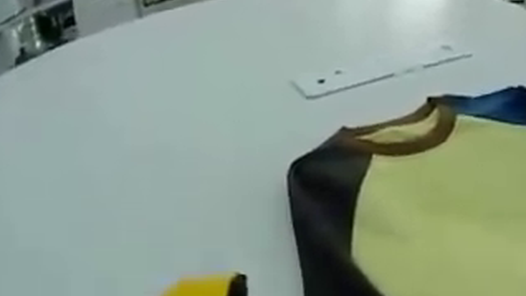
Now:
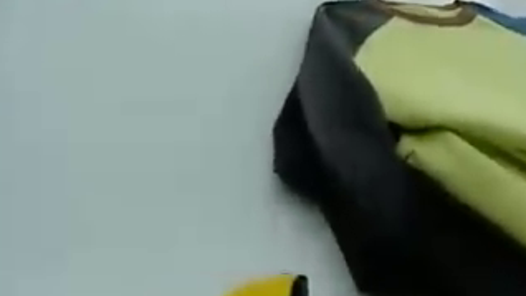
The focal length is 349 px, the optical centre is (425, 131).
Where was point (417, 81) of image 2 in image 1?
[426, 265]
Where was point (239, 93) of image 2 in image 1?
out of view
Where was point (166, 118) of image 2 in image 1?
out of view
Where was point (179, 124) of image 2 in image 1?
out of view
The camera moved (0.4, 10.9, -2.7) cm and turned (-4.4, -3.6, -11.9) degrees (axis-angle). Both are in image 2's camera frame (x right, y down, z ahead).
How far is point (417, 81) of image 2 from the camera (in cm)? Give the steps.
Match in image 1: (426, 265)
Lens distortion: too large to triangulate
Estimated depth ≈ 25.6 cm
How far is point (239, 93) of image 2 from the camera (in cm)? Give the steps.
Match in image 1: out of view, so can't triangulate
Estimated depth ≈ 21.8 cm
